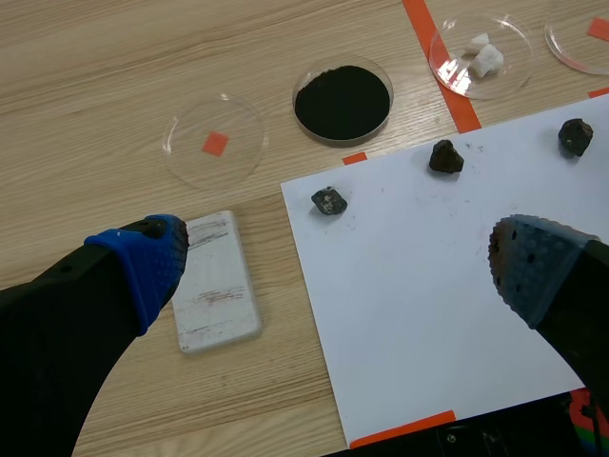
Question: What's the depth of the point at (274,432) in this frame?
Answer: 26.4 centimetres

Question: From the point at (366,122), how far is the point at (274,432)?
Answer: 25.6 centimetres

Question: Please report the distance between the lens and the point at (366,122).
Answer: 32.3 centimetres

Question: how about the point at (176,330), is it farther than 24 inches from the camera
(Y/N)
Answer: N

